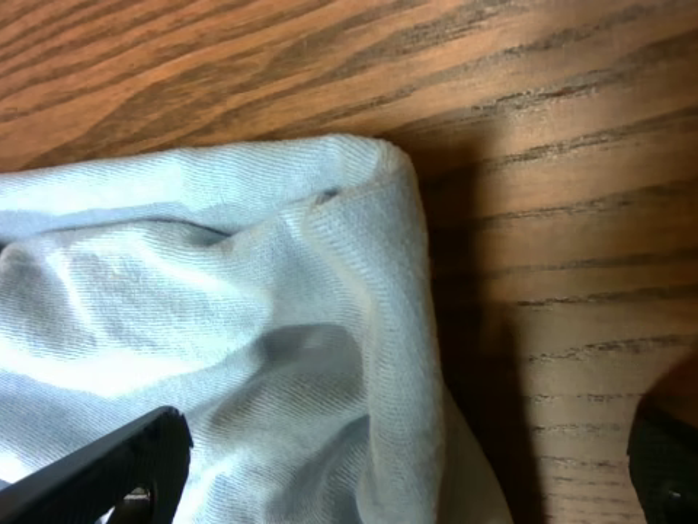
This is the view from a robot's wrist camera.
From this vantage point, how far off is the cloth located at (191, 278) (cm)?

roughly 11.1 centimeters

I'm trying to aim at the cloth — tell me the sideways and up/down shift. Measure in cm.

5.1 centimeters left, 2.1 centimeters up

